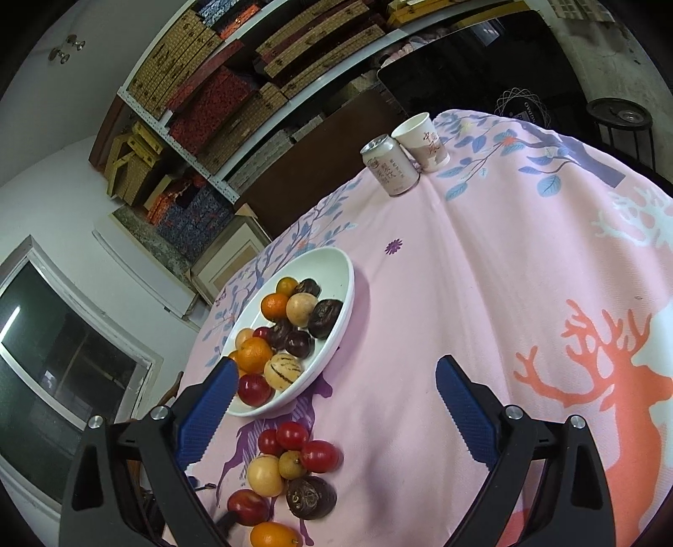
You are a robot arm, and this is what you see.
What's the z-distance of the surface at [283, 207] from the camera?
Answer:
Roughly 118.3 cm.
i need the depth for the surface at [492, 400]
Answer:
I'd say 7.4 cm.
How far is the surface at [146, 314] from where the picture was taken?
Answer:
Depth: 117.4 cm.
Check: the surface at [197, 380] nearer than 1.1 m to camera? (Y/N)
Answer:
Y
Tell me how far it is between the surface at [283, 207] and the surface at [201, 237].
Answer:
My estimate is 64.4 cm.
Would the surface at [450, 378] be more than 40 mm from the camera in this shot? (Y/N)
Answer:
Y
